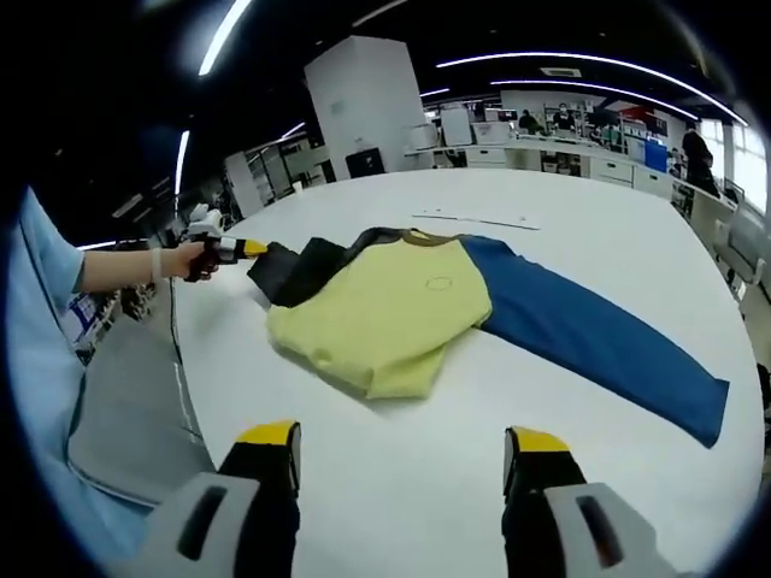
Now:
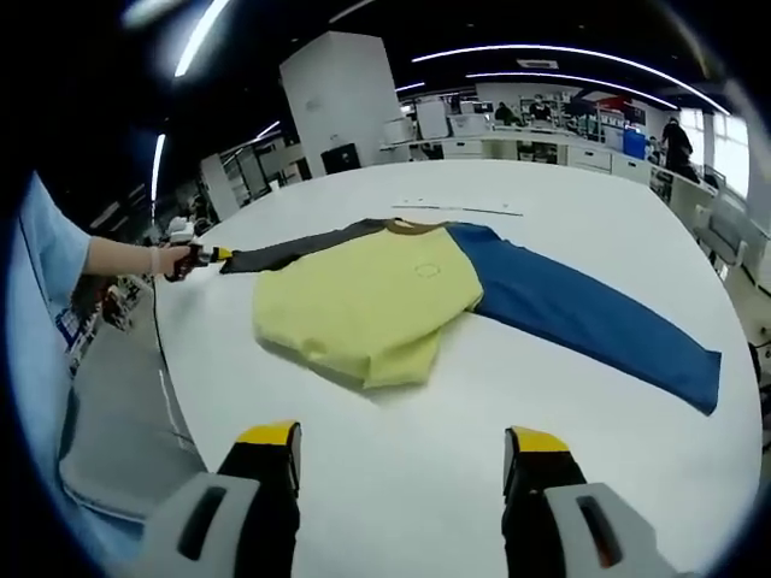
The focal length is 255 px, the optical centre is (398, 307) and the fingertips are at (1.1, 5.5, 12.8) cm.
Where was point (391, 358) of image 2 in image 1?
[394, 371]
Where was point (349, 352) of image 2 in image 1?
[355, 363]
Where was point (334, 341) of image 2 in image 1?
[341, 351]
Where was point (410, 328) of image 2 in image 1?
[415, 342]
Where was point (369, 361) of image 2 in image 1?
[372, 374]
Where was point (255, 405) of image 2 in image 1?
[265, 406]
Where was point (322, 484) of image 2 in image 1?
[324, 487]
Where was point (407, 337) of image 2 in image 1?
[412, 352]
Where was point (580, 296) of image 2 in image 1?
[589, 317]
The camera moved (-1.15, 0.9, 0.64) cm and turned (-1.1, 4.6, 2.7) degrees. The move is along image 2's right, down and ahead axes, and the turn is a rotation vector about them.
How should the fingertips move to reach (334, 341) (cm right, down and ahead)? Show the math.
In image 1: (341, 351)
Lens distortion: too large to triangulate
Depth by eye ≈ 22.7 cm
Right of the camera = (x − centre x) × depth / focal length = (334 − 398) × 22.7 / 255 = -5.7 cm
Down from the camera = (y − centre y) × depth / focal length = (341 − 307) × 22.7 / 255 = 3.0 cm
Offset = (right, down, depth) − fingertips = (-5.7, 3.0, 22.7) − (1.1, 5.5, 12.8) = (-6.8, -2.5, 9.9) cm
Between the fingers? no
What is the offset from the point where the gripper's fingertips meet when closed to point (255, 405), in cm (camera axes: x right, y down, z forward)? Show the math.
In image 1: (265, 406)
Lens distortion: too large to triangulate
Depth by eye ≈ 21.0 cm
Right of the camera ≈ -14.0 cm
Down from the camera ≈ 9.7 cm
Offset = (right, down, depth) − fingertips = (-14.0, 9.7, 21.0) − (1.1, 5.5, 12.8) = (-15.1, 4.2, 8.2) cm
Between the fingers? no
